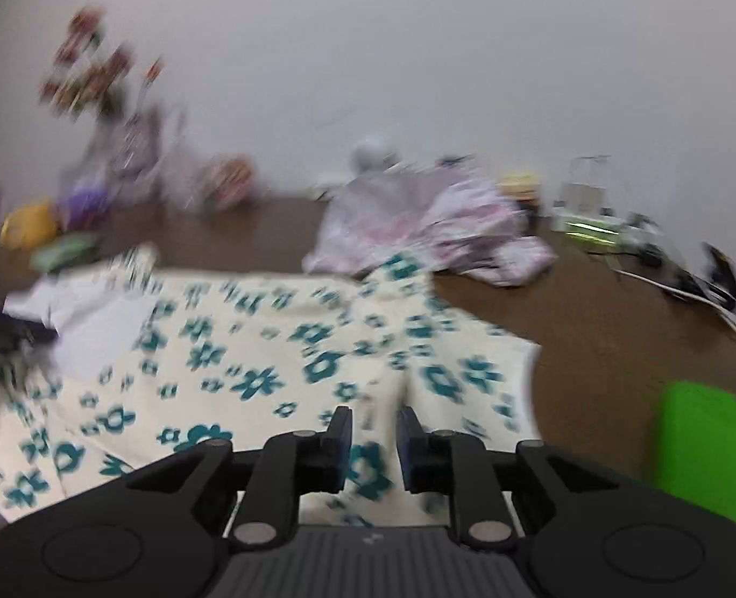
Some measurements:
State how much farther from the camera the spot at column 246, row 116 is than the spot at column 129, row 349. In metres, please.
~0.577 m

State how much farther from the camera the spot at column 324, row 167 is than the spot at column 215, row 297. In metres, please.
~0.492 m

State how much farther from the camera the spot at column 270, row 193 is than the spot at column 540, row 378. In metres, please.
~0.603 m

State how much farther from the camera the spot at column 78, row 317 is than the bright green block at column 703, row 455. In metres, please.
~0.195 m

Estimate the distance that separates the bright green block at column 703, row 455 and the spot at column 129, row 349. In metres, please.
~0.389 m

Report the point-to-point distance between the spot at column 78, row 317 and the spot at column 540, row 378. In metres, please.
~0.427 m

